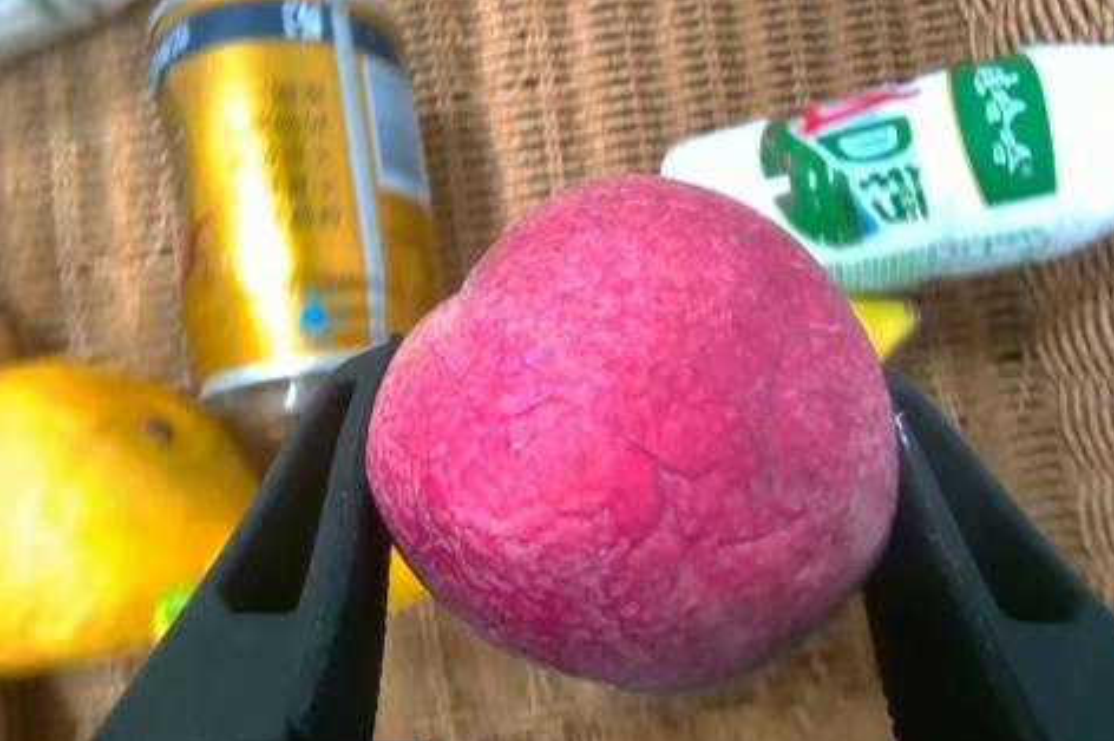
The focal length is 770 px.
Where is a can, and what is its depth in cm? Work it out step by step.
Position in the image: (293, 180)
Opposite edges: (179, 191), (423, 159)
Apparent span = sqrt((423 - 179)^2 + (191 - 159)^2) = 246 px
Actual span: about 5.6 cm
Depth = focal length * actual span / apparent span = 770 * 5.6 / 246 = 17.5 cm
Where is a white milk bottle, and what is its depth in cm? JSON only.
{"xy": [990, 154], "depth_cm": 17.7}
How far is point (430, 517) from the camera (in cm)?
8.7
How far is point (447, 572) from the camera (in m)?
0.088
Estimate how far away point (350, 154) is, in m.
0.173
